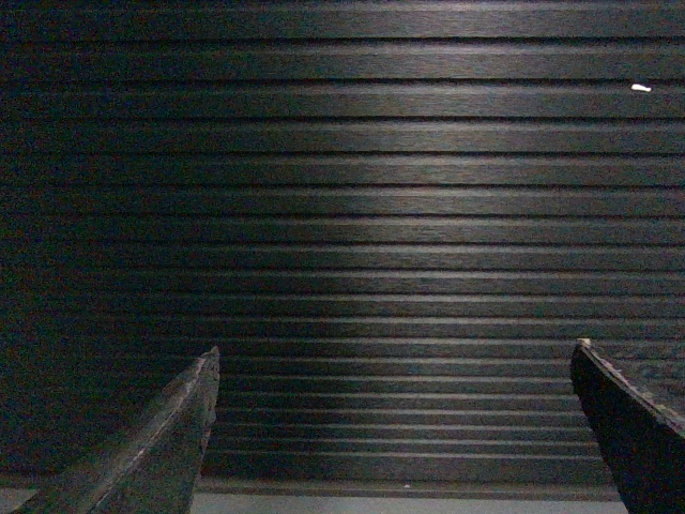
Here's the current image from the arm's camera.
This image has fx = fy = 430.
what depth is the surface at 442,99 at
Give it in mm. Roughly 269 millimeters.
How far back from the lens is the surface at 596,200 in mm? It's about 299 millimeters away.
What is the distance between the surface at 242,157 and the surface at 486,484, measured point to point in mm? Close to 414 millimeters.
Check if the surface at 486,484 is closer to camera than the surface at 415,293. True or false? false
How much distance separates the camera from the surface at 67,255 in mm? Looks like 326 millimeters.
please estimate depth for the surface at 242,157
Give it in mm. That's 290 millimeters.
